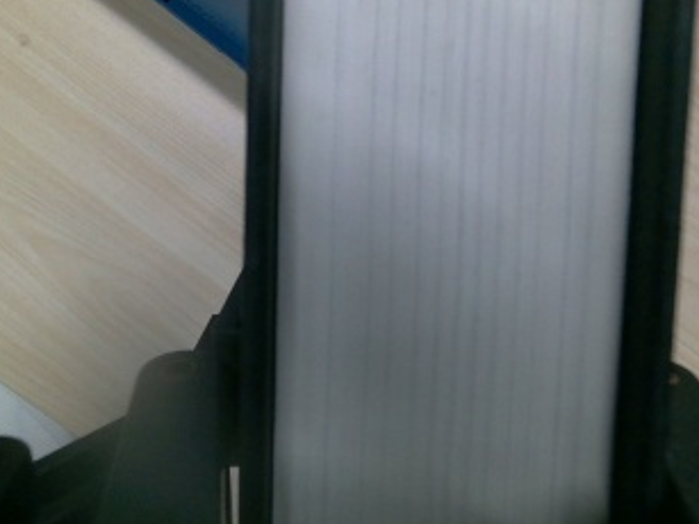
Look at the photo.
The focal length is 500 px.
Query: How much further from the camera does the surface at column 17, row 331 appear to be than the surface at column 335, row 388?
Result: 7.5 inches
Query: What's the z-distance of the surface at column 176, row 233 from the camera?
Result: 9.9 inches
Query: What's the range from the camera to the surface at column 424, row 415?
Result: 2.4 inches
